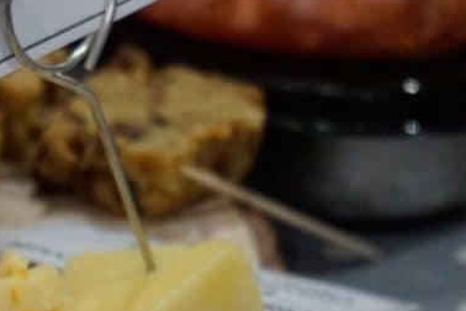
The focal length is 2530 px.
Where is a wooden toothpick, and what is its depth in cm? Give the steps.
Pixel: (282, 212)
Edges: (180, 169), (381, 256)
Span in pixels = √((381 − 180)² + (256 − 169)²) = 219 px
Real span ≈ 5.7 cm
Distance = focal length × real span ÷ span in pixels = 2530 × 5.7 ÷ 219 = 65.8 cm
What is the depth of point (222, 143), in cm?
67.2
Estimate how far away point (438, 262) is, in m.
0.694
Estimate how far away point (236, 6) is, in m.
0.716
